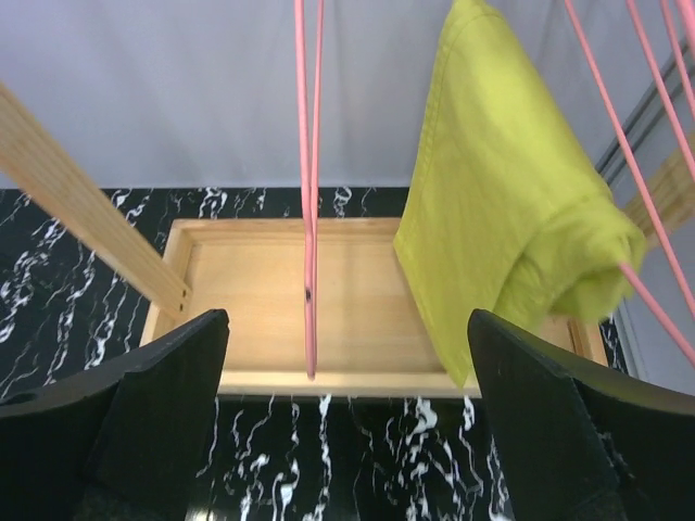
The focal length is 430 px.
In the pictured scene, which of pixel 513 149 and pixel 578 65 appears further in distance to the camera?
pixel 578 65

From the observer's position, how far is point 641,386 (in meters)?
0.080

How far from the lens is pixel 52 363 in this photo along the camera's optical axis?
0.580m

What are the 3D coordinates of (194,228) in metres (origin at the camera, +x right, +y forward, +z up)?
(-0.227, 0.614, 0.053)

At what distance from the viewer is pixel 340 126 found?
59.3cm

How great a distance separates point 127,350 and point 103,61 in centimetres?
37.0

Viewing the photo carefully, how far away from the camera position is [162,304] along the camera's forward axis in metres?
0.539

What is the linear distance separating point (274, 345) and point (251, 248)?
6.30 inches

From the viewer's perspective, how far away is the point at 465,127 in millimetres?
315

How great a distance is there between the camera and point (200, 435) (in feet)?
0.398

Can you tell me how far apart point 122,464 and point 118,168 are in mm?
714

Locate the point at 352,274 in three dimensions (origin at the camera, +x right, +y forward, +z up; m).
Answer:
(0.001, 0.614, -0.013)

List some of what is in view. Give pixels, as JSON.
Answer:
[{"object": "hanger", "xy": [311, 217]}]

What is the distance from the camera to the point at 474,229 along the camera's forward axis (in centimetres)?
32.4

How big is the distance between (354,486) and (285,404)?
12.9 centimetres

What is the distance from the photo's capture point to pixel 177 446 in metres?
0.105

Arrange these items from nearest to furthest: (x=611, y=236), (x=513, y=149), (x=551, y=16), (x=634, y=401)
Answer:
(x=634, y=401)
(x=611, y=236)
(x=513, y=149)
(x=551, y=16)

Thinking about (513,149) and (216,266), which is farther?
(216,266)
